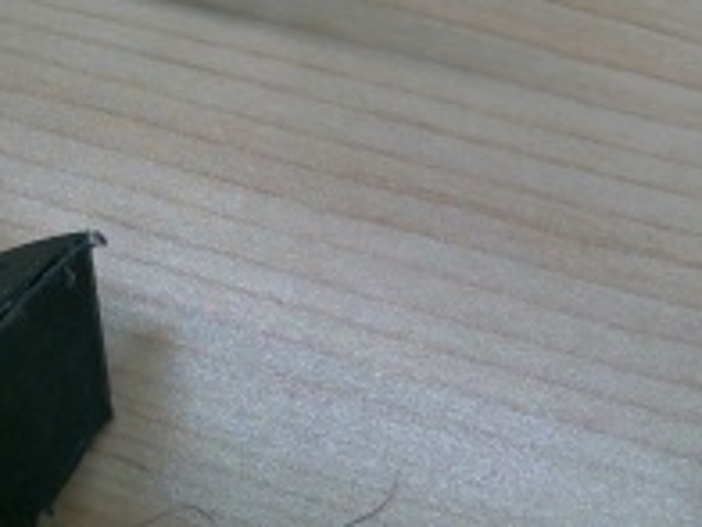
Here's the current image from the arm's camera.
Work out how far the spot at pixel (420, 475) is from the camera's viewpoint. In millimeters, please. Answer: That's 93 millimeters.
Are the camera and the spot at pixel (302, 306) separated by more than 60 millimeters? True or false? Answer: true
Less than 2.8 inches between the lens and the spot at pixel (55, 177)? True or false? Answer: false
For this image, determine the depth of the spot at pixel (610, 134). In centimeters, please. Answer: Maybe 10.8 centimeters.
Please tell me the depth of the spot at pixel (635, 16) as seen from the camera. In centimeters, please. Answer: 11.6 centimeters, roughly.
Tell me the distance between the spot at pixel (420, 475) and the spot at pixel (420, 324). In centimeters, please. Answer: About 1.8 centimeters.
